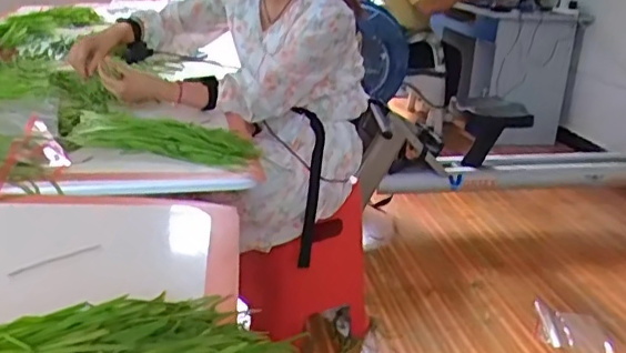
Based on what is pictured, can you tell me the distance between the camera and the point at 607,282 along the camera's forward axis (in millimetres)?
2336

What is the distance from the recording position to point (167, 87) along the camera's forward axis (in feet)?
4.370

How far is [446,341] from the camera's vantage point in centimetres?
182.6

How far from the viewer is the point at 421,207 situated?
2728 mm

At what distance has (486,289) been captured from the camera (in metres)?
2.215

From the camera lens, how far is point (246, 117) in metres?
1.391

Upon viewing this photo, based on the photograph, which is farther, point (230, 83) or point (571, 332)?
point (571, 332)

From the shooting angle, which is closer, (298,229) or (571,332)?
(298,229)

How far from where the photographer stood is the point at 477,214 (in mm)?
2860

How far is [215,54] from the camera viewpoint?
1.940 meters

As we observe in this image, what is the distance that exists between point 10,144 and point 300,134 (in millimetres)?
678

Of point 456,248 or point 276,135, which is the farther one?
point 456,248

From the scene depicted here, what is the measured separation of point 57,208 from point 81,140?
24.8cm

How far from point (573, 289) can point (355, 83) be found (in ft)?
4.027

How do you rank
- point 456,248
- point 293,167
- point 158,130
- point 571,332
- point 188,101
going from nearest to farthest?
point 158,130 → point 188,101 → point 293,167 → point 571,332 → point 456,248

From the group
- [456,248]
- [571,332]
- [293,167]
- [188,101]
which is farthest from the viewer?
[456,248]

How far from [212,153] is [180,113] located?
349 mm

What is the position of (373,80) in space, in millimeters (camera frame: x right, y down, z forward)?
(280, -445, 2935)

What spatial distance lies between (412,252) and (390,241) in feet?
0.599

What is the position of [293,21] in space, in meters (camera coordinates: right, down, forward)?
(-0.041, -0.330, 1.348)

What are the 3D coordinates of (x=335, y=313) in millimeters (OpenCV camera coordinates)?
(67, 404, 1868)

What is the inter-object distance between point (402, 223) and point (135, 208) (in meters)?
2.008

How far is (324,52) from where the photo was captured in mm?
1364
